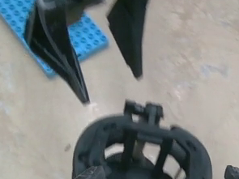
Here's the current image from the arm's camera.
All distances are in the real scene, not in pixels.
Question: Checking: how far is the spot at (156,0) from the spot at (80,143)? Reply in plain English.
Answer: About 21.3 inches, straight-line.

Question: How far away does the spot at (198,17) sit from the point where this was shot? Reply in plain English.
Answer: Estimated at 28.7 inches.

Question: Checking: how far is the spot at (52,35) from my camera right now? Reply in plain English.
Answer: About 12.0 inches.

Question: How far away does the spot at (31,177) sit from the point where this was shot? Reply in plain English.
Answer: 21.6 inches.

